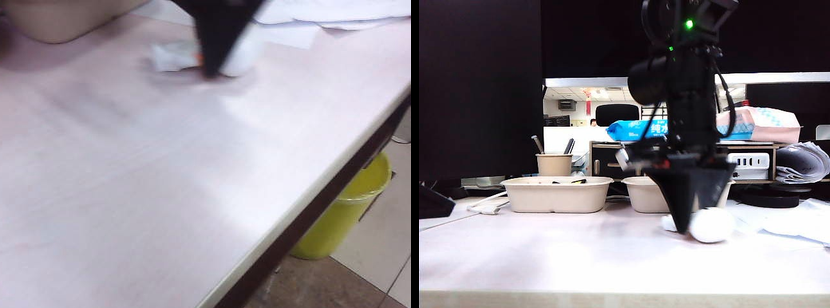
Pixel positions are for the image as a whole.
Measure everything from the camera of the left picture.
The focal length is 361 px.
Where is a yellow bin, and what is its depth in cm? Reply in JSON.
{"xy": [343, 211], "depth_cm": 80.2}
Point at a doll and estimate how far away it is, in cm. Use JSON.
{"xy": [243, 58], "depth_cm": 28.3}
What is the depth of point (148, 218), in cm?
20.4
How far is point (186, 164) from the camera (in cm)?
23.0
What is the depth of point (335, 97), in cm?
27.4
